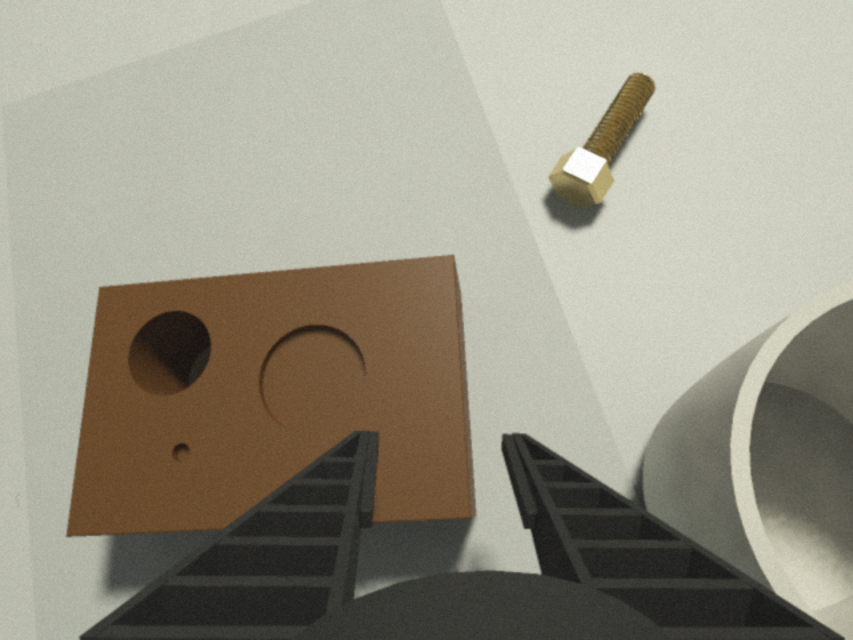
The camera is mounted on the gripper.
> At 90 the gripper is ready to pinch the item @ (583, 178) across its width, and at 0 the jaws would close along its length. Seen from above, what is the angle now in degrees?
~57 deg
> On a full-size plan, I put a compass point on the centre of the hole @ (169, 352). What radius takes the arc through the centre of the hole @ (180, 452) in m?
~0.03m
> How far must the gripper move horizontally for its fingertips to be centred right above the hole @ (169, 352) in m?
~0.09m
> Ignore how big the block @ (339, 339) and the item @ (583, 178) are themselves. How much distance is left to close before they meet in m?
~0.05m
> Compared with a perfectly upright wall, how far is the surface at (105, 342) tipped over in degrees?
~90 deg
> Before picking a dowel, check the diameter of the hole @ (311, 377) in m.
~0.03m
